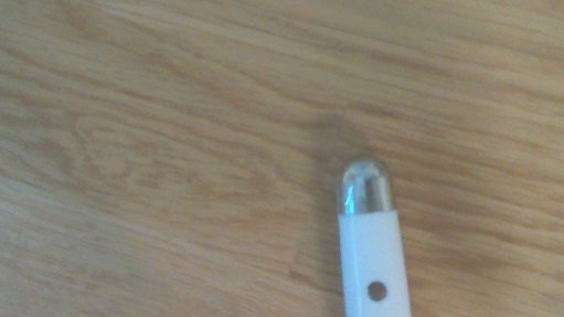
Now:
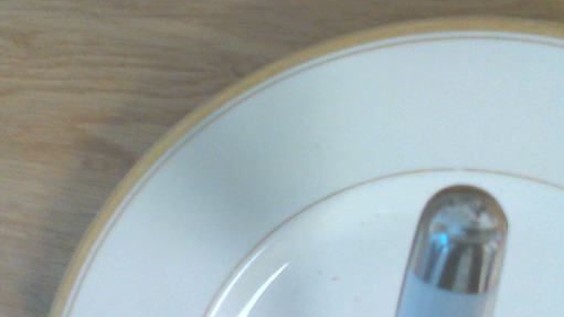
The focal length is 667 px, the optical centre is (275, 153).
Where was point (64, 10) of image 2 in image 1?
out of view
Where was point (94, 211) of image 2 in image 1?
out of view
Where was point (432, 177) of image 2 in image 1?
out of view
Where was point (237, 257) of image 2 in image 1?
out of view
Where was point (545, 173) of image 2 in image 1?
out of view
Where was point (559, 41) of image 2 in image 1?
out of view
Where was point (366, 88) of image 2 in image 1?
out of view
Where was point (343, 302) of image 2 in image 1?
out of view
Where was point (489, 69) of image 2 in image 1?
out of view
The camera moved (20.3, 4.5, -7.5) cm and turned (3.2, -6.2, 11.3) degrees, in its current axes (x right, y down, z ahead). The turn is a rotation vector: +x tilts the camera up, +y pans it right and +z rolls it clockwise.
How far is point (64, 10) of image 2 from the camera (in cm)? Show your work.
Match in image 1: out of view, so can't triangulate
Estimated depth: about 23.5 cm
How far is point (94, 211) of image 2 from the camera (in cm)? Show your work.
Match in image 1: out of view, so can't triangulate
Estimated depth: about 23.3 cm
